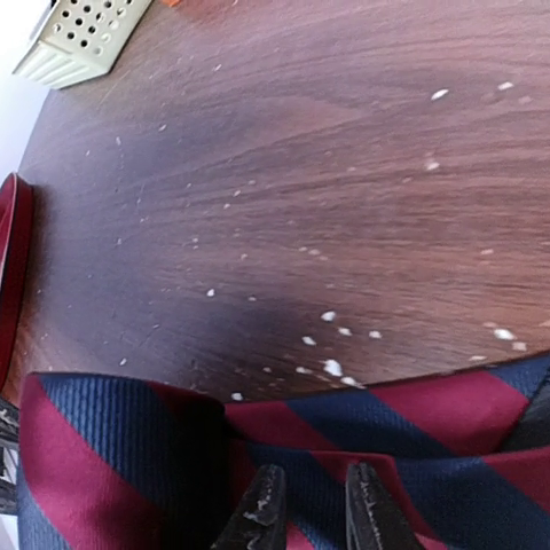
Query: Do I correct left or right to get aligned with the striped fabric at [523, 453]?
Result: right
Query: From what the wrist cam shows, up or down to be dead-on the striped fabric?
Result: up
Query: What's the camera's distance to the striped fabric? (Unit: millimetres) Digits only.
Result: 71
